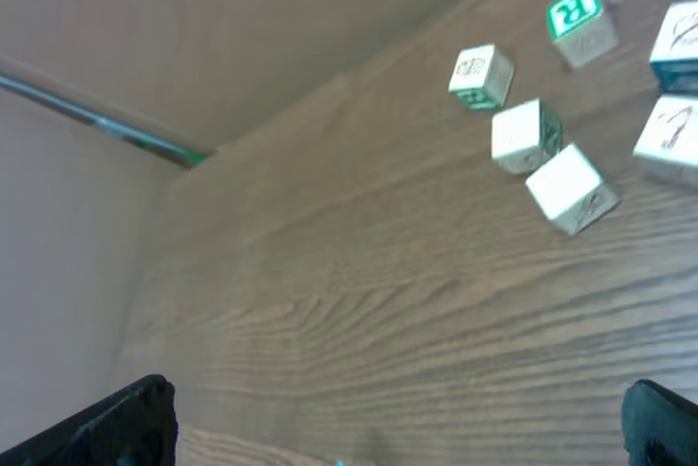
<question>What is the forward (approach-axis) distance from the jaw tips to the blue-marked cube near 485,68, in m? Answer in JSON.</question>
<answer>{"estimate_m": 0.243}</answer>
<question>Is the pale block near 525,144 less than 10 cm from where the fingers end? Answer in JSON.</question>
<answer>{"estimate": false}</answer>
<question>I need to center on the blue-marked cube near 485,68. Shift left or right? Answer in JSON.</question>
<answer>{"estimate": "right"}</answer>
